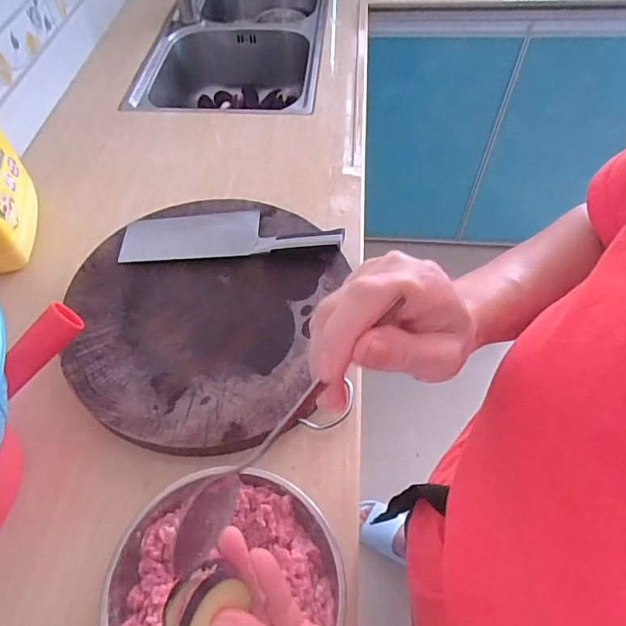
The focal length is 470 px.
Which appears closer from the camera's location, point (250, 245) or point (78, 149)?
point (250, 245)

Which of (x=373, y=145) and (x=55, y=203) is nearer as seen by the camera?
(x=55, y=203)

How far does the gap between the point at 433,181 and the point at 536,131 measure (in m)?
0.299

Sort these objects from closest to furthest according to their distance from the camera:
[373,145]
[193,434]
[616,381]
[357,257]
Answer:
[616,381], [193,434], [357,257], [373,145]

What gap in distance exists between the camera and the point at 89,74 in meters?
0.917

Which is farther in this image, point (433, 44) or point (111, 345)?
point (433, 44)

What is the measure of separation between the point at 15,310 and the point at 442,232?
1.334 m

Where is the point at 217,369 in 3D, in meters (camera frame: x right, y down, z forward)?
(-0.107, 0.063, 0.519)

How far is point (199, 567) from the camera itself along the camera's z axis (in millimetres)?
244

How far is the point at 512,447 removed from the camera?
0.260 meters

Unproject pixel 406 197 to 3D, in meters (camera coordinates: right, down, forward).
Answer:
(0.288, -0.358, 1.490)

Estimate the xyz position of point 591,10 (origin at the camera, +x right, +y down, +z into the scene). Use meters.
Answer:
(0.602, -0.655, 1.067)

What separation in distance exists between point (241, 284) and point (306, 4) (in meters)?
1.057

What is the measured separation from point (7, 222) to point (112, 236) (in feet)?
0.425

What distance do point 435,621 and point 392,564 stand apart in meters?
0.857

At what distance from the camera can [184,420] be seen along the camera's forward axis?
1.585ft

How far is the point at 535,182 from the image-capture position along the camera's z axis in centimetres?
151.4

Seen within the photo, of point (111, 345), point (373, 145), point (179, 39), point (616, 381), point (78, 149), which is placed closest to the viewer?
point (616, 381)

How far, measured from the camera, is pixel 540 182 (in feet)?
4.965

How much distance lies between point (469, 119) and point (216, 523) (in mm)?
1325

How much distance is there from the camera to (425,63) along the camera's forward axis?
3.829 ft

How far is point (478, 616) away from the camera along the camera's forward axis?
0.279 metres

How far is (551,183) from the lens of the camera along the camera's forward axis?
1.518m
